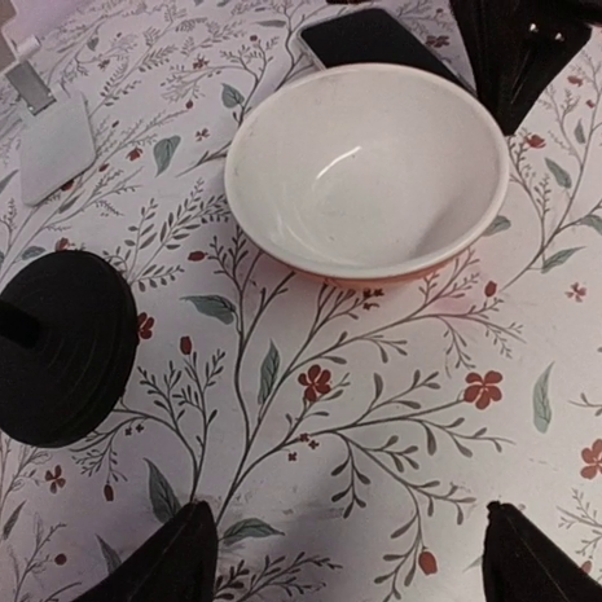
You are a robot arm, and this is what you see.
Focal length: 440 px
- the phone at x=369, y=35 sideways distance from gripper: 1.5 cm to the right.
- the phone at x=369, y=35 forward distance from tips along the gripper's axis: 26.6 cm.
